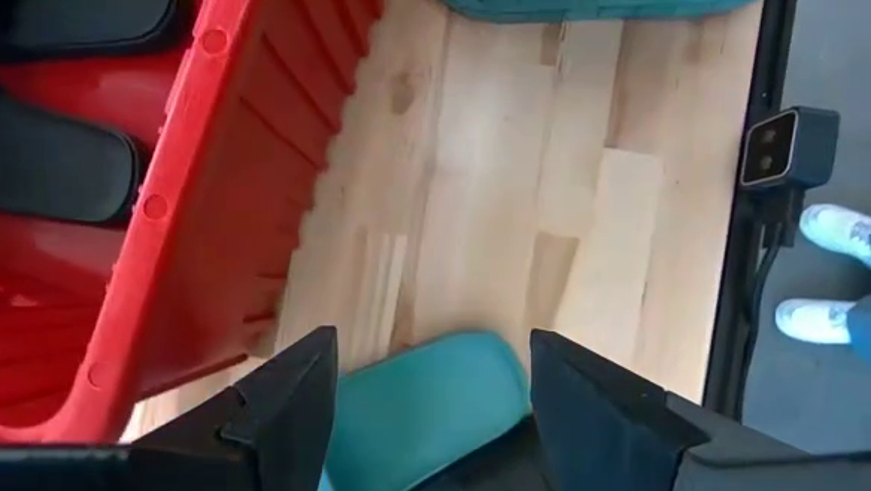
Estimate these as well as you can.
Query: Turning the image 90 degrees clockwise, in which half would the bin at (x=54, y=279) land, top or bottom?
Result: top
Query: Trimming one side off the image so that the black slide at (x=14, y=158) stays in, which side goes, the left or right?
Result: right
